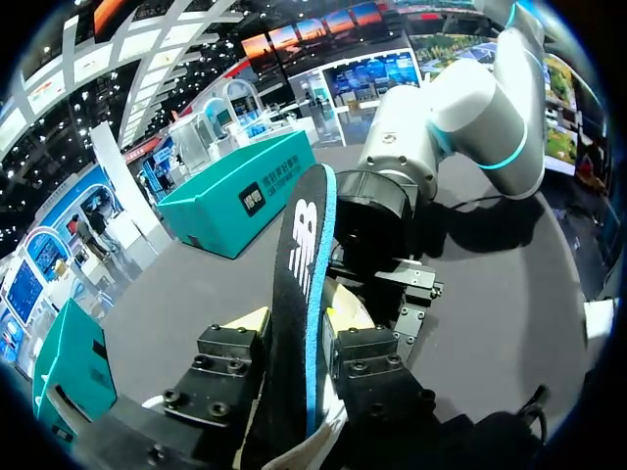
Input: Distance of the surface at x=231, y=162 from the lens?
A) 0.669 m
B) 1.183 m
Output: A) 0.669 m
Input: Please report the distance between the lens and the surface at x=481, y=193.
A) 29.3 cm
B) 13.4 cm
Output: A) 29.3 cm
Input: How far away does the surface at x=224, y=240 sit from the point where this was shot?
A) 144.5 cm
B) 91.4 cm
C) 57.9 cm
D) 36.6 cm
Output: D) 36.6 cm
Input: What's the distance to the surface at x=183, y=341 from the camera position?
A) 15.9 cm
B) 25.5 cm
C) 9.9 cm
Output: B) 25.5 cm
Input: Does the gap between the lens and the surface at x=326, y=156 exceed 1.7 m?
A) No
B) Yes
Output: A) No
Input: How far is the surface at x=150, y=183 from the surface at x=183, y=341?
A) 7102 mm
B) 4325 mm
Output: A) 7102 mm
